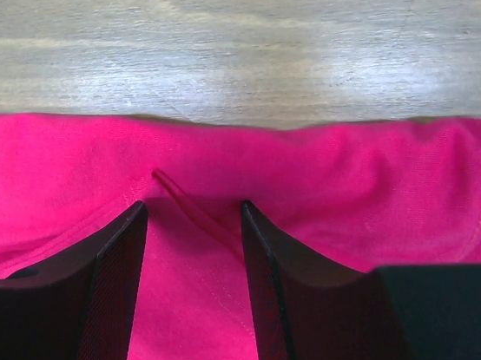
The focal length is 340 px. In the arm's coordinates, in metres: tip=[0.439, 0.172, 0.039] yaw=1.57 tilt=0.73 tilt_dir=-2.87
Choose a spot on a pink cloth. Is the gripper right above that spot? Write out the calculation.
Pink cloth: at (21, 186)
Going straight down, the gripper lands at: (196, 203)
Offset right in the image ≈ -0.097 m
Offset up in the image ≈ 0.004 m
Image right, in the arm's axes = (cos(yaw), sin(yaw)) = (cos(1.57), sin(1.57)) = (0.001, 1.000)
Image up, in the arm's axes = (-sin(yaw), cos(yaw)) = (-1.000, 0.001)
Move = offset right · image right + offset up · image up = -0.097 · (0.001, 1.000) + 0.004 · (-1.000, 0.001) = (-0.004, -0.097) m
Target = tip + move = (0.439, 0.172) + (-0.004, -0.097) = (0.435, 0.075) m
Distance to move = √((-0.004)² + (-0.097)²) = 0.097 m
Lined up (within 0.02 m)? 0.097 ≥ 0.02, so no
